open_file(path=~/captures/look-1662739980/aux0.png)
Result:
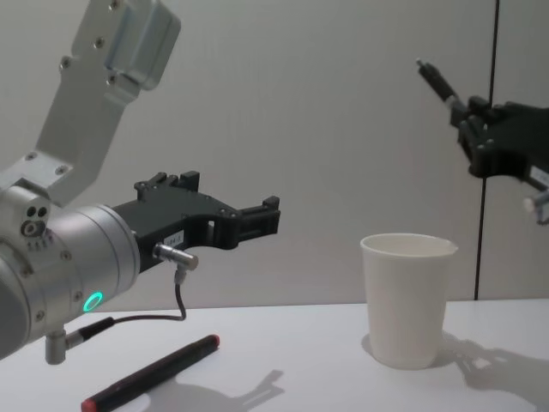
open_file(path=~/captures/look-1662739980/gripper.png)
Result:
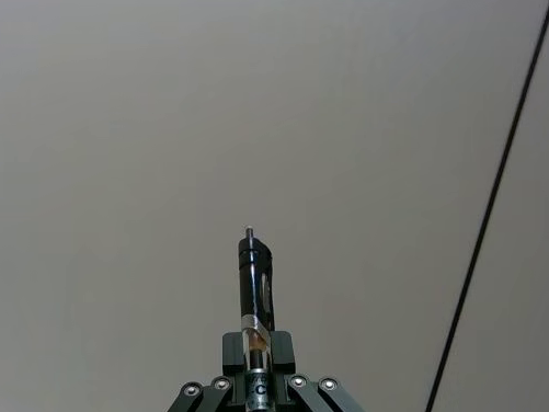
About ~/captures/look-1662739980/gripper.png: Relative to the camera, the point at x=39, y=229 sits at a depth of 38 cm.
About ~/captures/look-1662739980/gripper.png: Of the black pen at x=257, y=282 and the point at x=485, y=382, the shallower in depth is the black pen at x=257, y=282.
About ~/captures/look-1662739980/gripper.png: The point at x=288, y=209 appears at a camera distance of 34 cm.
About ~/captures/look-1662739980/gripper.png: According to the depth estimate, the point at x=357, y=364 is 32 cm from the camera.
